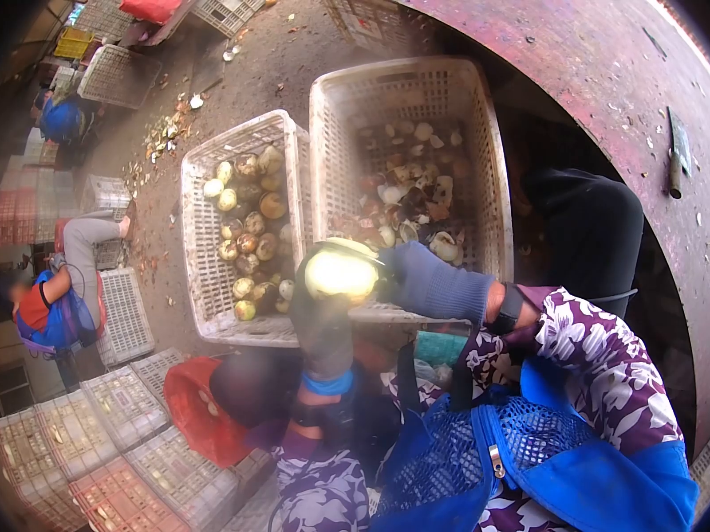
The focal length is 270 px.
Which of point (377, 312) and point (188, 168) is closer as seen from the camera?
point (377, 312)

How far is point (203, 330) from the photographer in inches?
25.36

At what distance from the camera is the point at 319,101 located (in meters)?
0.497

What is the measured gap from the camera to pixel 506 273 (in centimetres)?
41.3

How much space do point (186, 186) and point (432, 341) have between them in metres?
0.704

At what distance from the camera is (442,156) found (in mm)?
676

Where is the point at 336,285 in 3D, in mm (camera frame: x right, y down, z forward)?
(-17, 19, 258)

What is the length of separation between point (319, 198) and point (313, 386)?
34.6cm

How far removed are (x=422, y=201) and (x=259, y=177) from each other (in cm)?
43.9

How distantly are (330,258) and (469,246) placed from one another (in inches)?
20.71

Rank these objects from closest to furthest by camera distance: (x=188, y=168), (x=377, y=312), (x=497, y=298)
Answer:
1. (x=497, y=298)
2. (x=377, y=312)
3. (x=188, y=168)

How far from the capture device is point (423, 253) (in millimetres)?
282

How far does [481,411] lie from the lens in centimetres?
22.9

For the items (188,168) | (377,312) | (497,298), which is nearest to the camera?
(497,298)

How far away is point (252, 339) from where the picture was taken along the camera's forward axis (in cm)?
57.8

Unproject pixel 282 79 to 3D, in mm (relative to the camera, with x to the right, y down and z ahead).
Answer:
(-260, -682, 799)

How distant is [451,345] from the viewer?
0.440m

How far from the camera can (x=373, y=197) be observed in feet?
2.317

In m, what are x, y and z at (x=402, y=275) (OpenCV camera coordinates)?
(0.049, 0.010, 0.279)

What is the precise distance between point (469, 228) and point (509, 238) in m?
0.280

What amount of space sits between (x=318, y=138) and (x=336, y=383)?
440 millimetres

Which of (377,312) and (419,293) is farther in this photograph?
(377,312)
